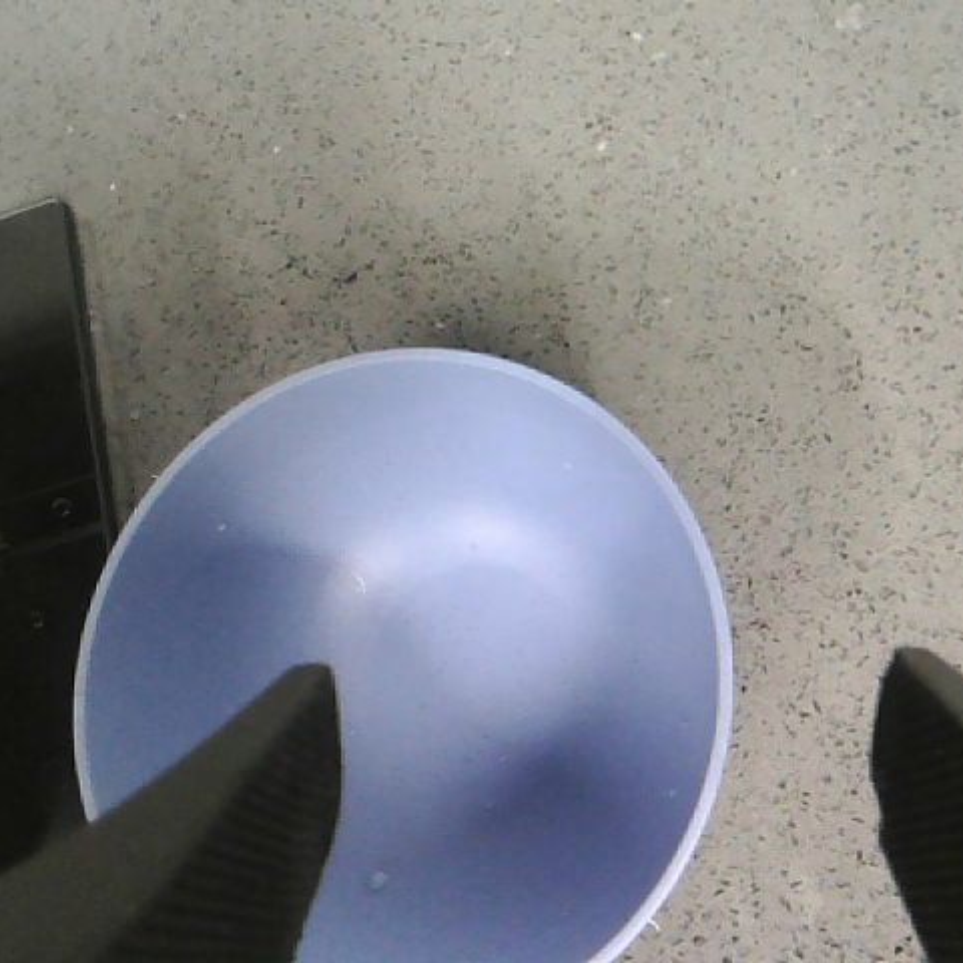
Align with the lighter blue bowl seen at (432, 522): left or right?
left
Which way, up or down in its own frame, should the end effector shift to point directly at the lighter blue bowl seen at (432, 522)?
down
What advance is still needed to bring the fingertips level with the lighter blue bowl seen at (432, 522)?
approximately 0.165 meters
